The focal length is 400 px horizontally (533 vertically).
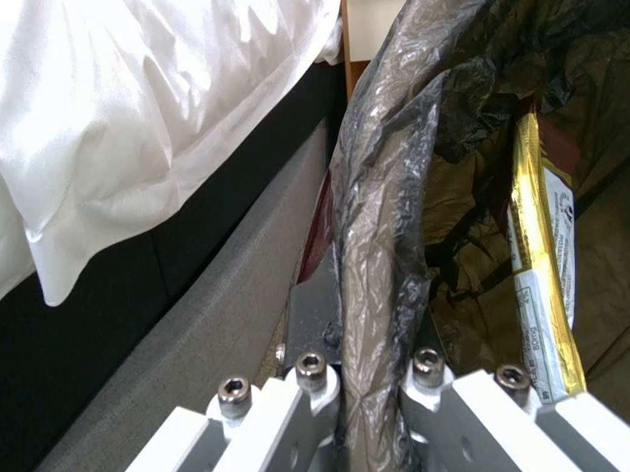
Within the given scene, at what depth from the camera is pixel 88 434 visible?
14.99 inches

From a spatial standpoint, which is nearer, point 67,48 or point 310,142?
point 67,48

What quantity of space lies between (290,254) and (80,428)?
45.6 centimetres

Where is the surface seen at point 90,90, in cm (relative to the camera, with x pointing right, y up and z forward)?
(-14.6, 7.1, 26.0)

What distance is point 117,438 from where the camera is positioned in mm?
405

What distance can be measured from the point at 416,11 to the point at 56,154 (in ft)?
0.677

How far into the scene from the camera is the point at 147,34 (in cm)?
38.0

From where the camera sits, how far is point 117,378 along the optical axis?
0.423 metres

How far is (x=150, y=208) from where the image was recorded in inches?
14.41

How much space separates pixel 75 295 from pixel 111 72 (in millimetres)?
170

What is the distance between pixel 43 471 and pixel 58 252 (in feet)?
0.680

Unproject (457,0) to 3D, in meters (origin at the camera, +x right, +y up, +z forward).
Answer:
(0.049, 0.061, 0.137)

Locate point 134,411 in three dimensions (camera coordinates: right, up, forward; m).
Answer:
(-0.190, -0.139, 0.419)

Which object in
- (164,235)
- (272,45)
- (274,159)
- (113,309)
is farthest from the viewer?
(274,159)

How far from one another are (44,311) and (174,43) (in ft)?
0.759

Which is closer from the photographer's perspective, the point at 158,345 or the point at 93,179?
the point at 93,179

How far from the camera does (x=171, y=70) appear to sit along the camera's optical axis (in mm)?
411

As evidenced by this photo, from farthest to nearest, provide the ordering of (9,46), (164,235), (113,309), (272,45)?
(272,45) → (164,235) → (113,309) → (9,46)

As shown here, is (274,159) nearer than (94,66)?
No

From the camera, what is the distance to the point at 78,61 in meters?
0.257

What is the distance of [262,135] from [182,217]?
22.2 centimetres

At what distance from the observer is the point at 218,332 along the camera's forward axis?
0.539m

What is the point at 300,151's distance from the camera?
86.1 centimetres
